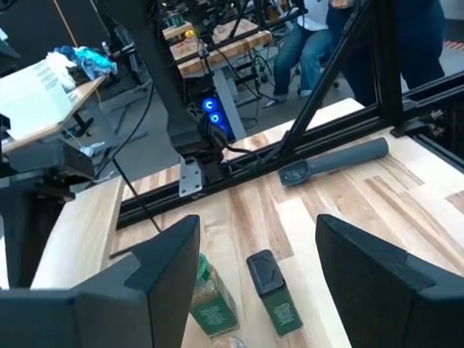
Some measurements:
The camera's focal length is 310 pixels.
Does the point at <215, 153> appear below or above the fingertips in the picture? above
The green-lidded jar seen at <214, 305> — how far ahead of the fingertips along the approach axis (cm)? 18.8
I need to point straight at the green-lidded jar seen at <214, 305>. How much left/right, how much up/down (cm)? 3.4 left; 20.4 down
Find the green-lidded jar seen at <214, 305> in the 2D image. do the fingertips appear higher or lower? higher
